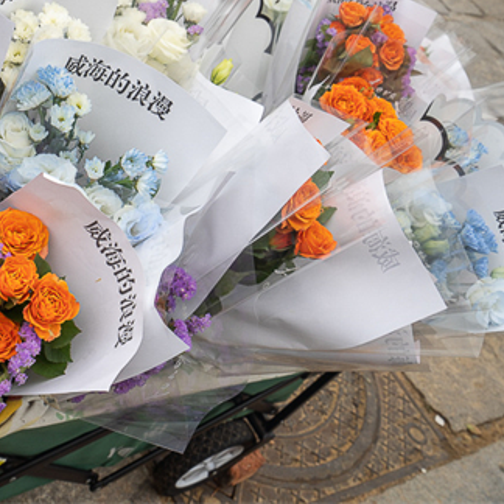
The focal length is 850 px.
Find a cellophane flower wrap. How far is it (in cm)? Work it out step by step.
Location: (70, 156)
Edges: (10, 105), (162, 218)
Span in the image = √((162 − 10)² + (218 − 105)²) = 189 px
True span ≈ 22.3 cm
Depth = focal length × true span ÷ span in the image = 850 × 22.3 ÷ 189 = 100.3 cm
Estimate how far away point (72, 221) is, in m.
0.915
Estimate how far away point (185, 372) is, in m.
1.105
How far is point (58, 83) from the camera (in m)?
0.986
